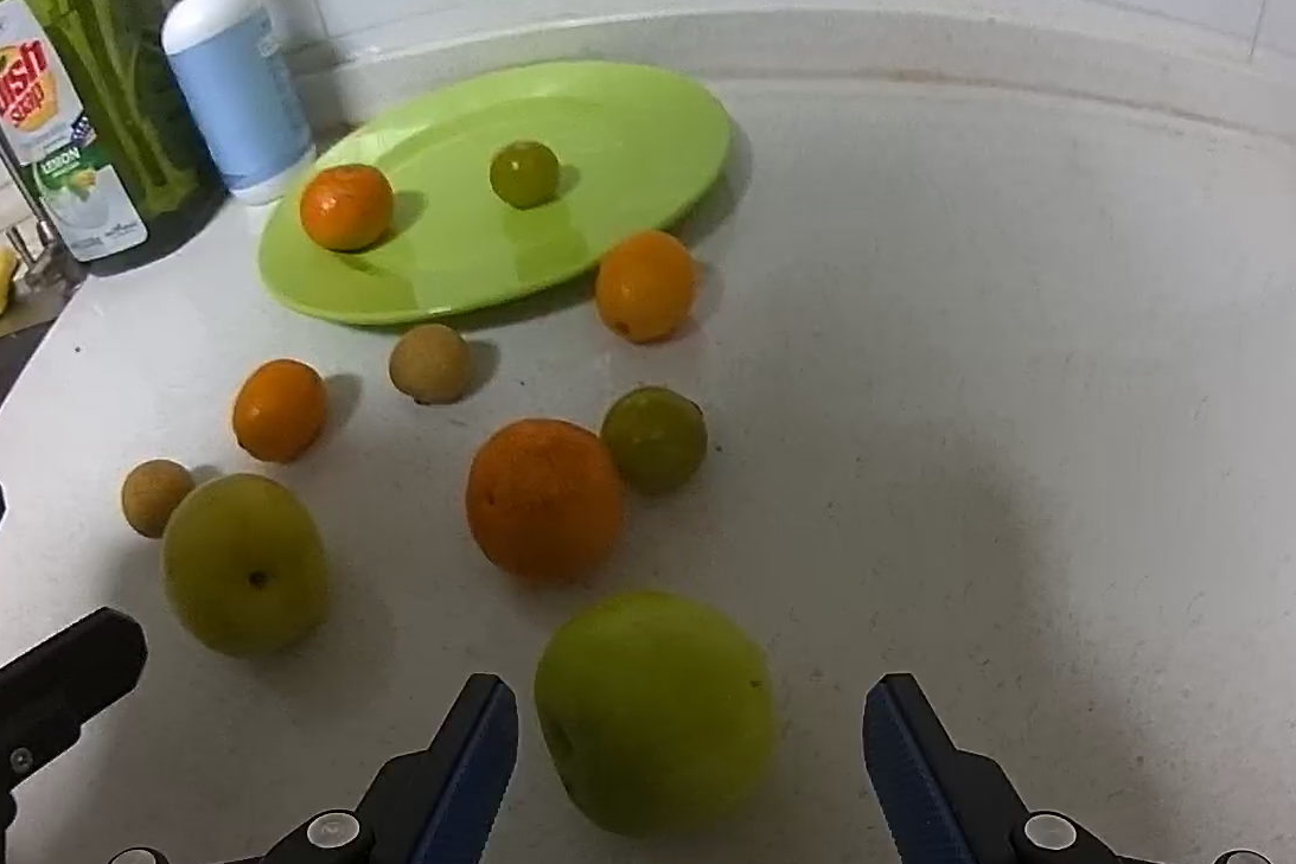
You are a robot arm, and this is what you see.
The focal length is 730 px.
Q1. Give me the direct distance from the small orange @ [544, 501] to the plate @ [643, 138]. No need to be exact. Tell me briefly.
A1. Straight-line distance, the small orange @ [544, 501] to the plate @ [643, 138]: 218 millimetres.

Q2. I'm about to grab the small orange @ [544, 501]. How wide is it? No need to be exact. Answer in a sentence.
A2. The width across the small orange @ [544, 501] works out to 39 millimetres.

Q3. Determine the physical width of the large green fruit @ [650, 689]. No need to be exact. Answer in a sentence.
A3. Side to side, the width of the large green fruit @ [650, 689] is about 44 millimetres.

